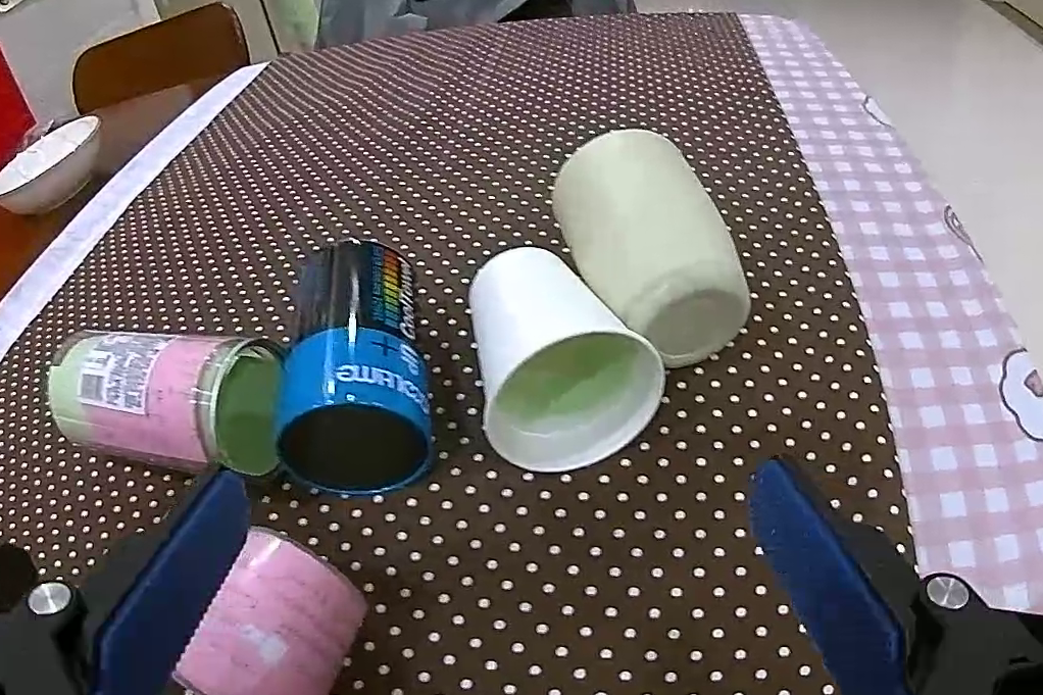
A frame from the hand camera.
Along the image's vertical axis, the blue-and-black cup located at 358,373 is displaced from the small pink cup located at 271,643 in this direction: up.
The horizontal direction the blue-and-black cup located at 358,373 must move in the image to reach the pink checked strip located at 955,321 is right.
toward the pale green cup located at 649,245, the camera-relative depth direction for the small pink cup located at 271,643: farther
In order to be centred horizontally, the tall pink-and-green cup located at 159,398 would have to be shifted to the right.
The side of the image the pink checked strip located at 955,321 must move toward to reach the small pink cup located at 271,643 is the left.
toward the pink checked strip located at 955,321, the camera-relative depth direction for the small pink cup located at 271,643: farther
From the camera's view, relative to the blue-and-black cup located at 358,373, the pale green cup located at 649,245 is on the right.
